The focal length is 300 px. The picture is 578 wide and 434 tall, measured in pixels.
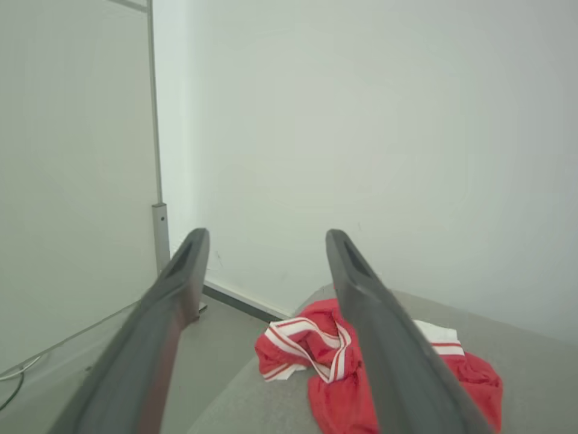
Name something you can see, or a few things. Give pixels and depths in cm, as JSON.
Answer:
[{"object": "garment", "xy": [316, 362], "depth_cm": 33.0}]

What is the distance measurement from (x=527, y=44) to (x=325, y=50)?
0.38m

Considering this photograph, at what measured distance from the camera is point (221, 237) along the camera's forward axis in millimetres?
952

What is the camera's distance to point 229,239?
3.083 feet

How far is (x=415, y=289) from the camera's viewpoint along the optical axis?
27.68 inches

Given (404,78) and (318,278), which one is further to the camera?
(318,278)

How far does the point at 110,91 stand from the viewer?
68.5cm

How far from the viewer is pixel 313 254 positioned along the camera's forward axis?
81.0 cm

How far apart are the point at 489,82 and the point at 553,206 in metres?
0.26

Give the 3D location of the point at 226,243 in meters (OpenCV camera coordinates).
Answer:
(-0.211, 0.089, 0.951)

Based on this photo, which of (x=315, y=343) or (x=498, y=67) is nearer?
(x=315, y=343)

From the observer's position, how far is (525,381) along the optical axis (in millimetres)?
333

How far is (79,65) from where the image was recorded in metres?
0.61

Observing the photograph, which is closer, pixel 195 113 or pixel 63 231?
pixel 63 231

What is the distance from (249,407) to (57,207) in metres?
0.64

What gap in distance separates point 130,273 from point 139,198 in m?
0.23

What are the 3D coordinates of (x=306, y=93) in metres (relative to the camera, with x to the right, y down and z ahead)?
(0.042, -0.304, 0.732)

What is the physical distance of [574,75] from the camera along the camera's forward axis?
20.48 inches
